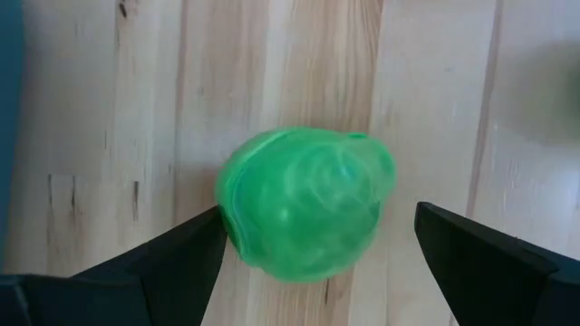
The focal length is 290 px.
the depth at point (307,288) (cm)? Number only.
12.6

the depth at point (141,30) (cm)? Number only.
11.7

the depth at point (55,148) (cm)? Number only.
12.2

the depth at point (255,53) (cm)? Number only.
11.7

the depth at point (292,303) (cm)? Number only.
12.6

the depth at point (497,151) (cm)? Number only.
11.9

